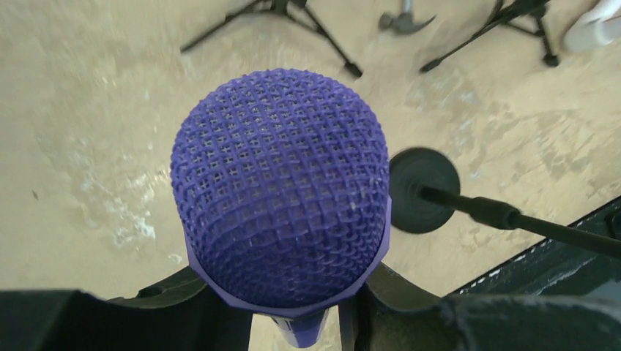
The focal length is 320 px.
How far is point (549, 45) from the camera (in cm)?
38.9
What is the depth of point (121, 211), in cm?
32.8
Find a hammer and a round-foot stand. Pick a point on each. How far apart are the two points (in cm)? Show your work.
Hammer: pixel (402, 23), depth ~ 35.7 cm
Round-foot stand: pixel (421, 167), depth ~ 38.8 cm
Gap across the image ~ 16.7 cm
Depth gap = 38.8 - 35.7 = 3.1 cm
Total distance = sqrt(gap across the image**2 + depth gap**2) = sqrt(16.7**2 + 3.1**2) = 17.0 cm
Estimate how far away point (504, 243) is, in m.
0.444
